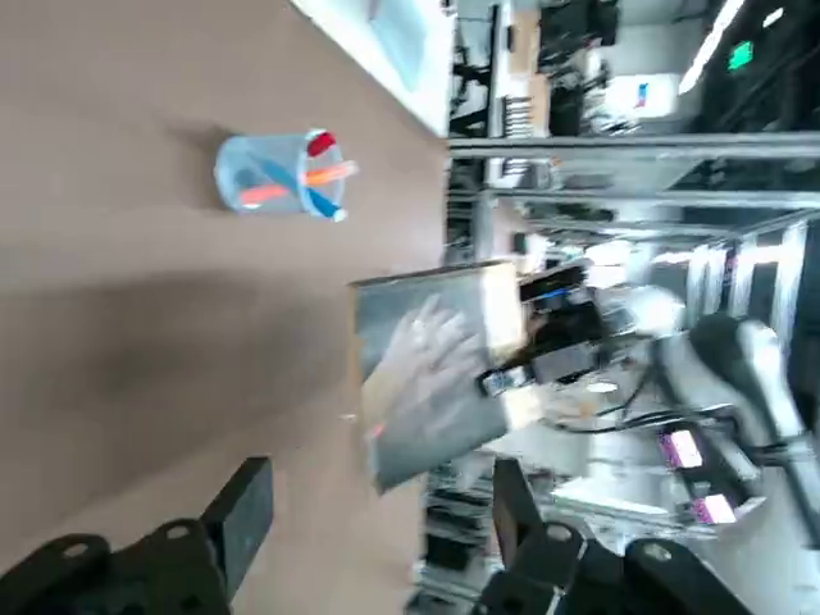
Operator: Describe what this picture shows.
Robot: A sideways view of a lab shows a brown tabletop with a clear cup of colourful markers, a robot arm gripping a grey board with a pale hand-like shape on it, and dark gripper jaws at the bottom edge.
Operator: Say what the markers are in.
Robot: A clear, bluish cup
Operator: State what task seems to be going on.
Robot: A robot arm appears to be holding or moving a flat board over a table.
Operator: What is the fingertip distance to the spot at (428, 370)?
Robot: ~28.5cm
